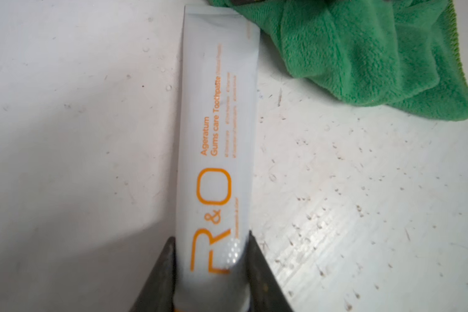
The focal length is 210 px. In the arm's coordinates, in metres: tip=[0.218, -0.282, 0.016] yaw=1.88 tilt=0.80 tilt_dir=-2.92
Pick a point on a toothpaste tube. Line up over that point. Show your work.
Toothpaste tube: pixel (217, 137)
Spot straight below the gripper: (207, 245)
Offset right in the picture: about 0.005 m
Offset up in the picture: about 0.046 m
Picture right, in the arm's axes = (cos(yaw), sin(yaw)) = (cos(1.88), sin(1.88)) = (-0.304, 0.953)
Picture up, in the arm's axes = (-sin(yaw), cos(yaw)) = (-0.953, -0.304)
Move = offset right * picture right + offset up * picture up = 0.005 * (-0.304, 0.953) + 0.046 * (-0.953, -0.304) = (-0.045, -0.009) m
New position = tip + move = (0.218, -0.282) + (-0.045, -0.009) = (0.173, -0.291) m
Distance to move = sqrt((-0.045)^2 + (-0.009)^2) = 0.046 m
Lined up to begin with (within 0.02 m)? 0.046 >= 0.02, so no
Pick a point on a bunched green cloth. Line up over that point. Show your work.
Bunched green cloth: pixel (363, 49)
Spot straight below the gripper: (207, 245)
Offset right in the picture: about 0.080 m
Offset up in the picture: about 0.087 m
Picture right, in the arm's axes = (cos(yaw), sin(yaw)) = (cos(1.88), sin(1.88)) = (-0.304, 0.953)
Picture up, in the arm's axes = (-sin(yaw), cos(yaw)) = (-0.953, -0.304)
Move = offset right * picture right + offset up * picture up = 0.080 * (-0.304, 0.953) + 0.087 * (-0.953, -0.304) = (-0.107, 0.050) m
New position = tip + move = (0.218, -0.282) + (-0.107, 0.050) = (0.111, -0.232) m
Distance to move = sqrt((-0.107)^2 + 0.050^2) = 0.118 m
Lined up to begin with (within 0.02 m)? 0.118 >= 0.02, so no
